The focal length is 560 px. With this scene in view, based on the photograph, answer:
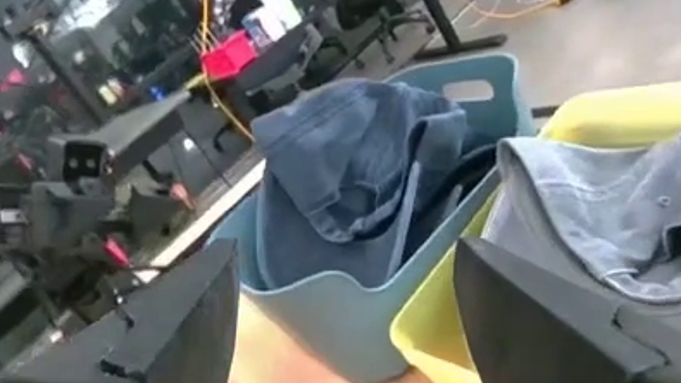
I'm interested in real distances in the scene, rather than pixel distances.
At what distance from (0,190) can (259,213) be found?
263 mm

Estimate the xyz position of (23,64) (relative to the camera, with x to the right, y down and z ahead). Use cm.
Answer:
(-62.0, -24.7, 103.2)

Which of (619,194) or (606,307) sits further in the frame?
(619,194)

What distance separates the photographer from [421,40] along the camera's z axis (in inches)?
141.21

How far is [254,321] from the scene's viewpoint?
0.581 m

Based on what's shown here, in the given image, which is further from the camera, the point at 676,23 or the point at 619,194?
the point at 676,23

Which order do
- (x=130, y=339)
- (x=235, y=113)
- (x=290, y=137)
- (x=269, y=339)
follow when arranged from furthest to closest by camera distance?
1. (x=235, y=113)
2. (x=269, y=339)
3. (x=290, y=137)
4. (x=130, y=339)

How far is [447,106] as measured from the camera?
0.486m

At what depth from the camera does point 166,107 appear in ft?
3.871

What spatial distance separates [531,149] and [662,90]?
11.1 cm

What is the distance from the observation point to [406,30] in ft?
12.737

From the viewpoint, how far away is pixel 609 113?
437 mm

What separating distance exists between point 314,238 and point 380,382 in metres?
0.127

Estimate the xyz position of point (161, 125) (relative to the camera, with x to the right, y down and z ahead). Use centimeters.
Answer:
(-37.9, -14.0, 114.5)

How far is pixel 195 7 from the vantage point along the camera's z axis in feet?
11.402

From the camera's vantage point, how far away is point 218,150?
4009 mm

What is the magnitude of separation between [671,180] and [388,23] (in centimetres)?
363.3

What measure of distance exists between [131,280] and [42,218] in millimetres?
220

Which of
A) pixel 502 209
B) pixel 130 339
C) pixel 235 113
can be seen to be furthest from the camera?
pixel 235 113

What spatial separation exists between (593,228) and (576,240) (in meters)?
0.033

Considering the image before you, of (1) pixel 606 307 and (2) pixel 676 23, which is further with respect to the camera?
(2) pixel 676 23

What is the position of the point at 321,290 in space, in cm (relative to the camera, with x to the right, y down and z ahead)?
(-1.3, 6.0, 34.5)

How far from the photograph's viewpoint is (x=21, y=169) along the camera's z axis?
1.805ft
